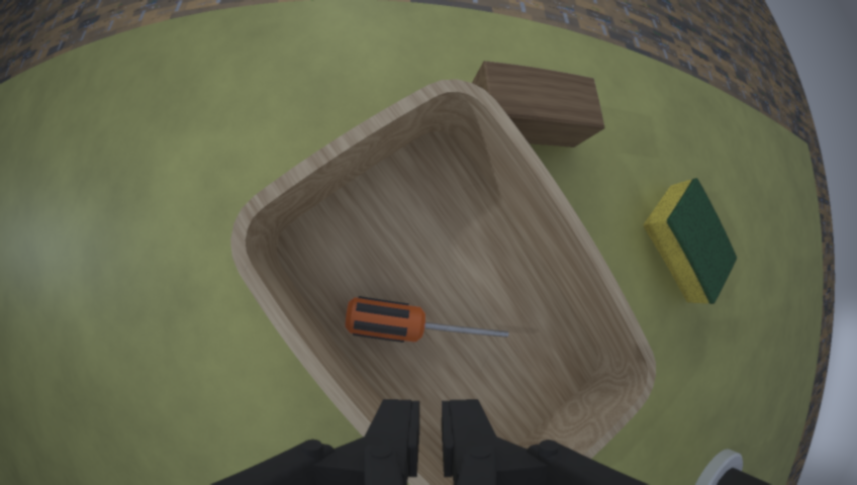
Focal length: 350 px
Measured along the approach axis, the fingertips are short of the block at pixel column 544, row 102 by 4.1 inches.
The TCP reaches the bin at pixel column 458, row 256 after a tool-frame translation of 0.7 inches right, 1.5 inches up and 4.9 inches forward.
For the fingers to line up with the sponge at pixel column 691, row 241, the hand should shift 8.1 inches right.
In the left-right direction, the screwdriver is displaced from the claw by 0.7 inches left.
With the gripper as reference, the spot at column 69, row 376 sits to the left.
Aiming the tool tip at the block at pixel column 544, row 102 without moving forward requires 2.7 inches right and 5.3 inches up.
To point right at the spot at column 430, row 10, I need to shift 0.0 inches left and 9.2 inches up.
